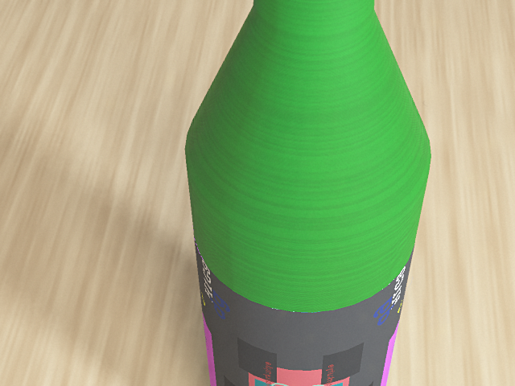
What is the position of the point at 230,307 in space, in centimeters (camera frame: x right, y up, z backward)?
(-0.9, -3.8, -28.5)

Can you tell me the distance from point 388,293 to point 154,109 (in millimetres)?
301

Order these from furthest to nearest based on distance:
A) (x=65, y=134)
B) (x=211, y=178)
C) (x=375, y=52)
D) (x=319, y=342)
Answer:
(x=65, y=134)
(x=319, y=342)
(x=211, y=178)
(x=375, y=52)

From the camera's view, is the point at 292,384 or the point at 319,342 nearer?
the point at 319,342

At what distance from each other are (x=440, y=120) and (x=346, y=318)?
0.289 m

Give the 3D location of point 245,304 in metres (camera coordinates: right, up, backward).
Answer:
(-0.004, -0.036, -0.277)

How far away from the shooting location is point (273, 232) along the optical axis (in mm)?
244

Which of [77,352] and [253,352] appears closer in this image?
[253,352]

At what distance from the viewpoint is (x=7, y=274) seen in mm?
466

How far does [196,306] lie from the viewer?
0.451m

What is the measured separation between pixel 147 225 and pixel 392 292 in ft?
0.753

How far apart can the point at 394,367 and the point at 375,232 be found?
0.644ft

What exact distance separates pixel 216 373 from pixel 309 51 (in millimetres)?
161

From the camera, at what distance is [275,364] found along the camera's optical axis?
29.8 centimetres

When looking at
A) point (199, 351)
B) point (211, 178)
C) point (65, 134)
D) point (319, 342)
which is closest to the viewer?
point (211, 178)

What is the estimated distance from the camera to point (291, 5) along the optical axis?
0.692 ft

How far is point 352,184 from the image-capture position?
0.779ft

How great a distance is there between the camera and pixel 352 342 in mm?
291

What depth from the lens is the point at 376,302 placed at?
0.916 ft

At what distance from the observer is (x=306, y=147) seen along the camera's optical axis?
23.1 centimetres

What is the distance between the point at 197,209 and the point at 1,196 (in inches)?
10.64

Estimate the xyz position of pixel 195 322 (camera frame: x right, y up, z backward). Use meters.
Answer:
(-0.032, -0.066, -0.445)
